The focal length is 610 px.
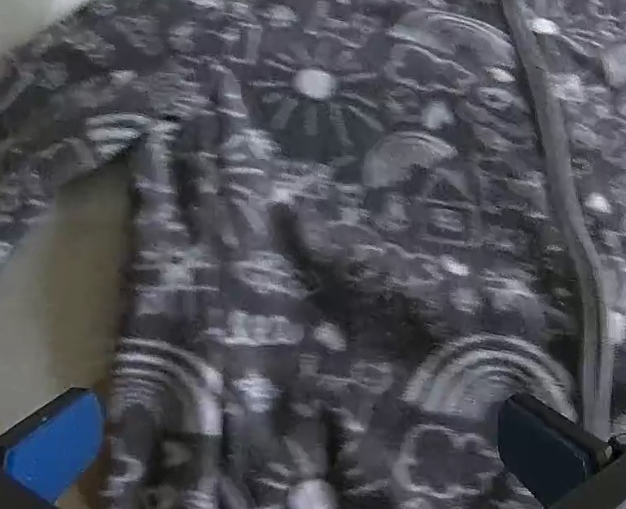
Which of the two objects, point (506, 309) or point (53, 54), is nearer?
point (506, 309)

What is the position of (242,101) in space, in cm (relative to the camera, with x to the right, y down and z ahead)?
(-3.1, -6.8, 26.4)

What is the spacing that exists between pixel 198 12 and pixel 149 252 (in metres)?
0.13

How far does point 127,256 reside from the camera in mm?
222

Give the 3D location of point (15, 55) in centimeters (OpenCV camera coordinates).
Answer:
(-15.3, -10.3, 27.9)

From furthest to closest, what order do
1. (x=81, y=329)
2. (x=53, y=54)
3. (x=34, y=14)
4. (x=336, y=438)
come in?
1. (x=34, y=14)
2. (x=53, y=54)
3. (x=81, y=329)
4. (x=336, y=438)

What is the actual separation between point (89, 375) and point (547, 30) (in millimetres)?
285

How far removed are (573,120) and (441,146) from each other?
0.238ft

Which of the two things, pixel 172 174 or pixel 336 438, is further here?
pixel 172 174

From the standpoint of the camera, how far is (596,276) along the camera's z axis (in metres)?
0.23

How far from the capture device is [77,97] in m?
0.25

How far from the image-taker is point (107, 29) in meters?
0.28

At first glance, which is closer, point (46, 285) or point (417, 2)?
point (46, 285)

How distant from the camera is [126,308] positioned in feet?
0.70

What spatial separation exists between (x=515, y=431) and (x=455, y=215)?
139mm

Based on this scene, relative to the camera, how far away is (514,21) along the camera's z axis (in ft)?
0.99

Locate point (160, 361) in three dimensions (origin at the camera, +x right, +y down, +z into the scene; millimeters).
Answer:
(-54, 38, 210)

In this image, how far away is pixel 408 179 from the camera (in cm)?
26.3

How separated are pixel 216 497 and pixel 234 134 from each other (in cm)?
14.7

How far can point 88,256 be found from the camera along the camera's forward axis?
25.0cm

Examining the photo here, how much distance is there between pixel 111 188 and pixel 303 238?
88 millimetres

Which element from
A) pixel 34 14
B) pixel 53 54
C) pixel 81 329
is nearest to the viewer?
pixel 81 329

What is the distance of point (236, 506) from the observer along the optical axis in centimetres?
19.6
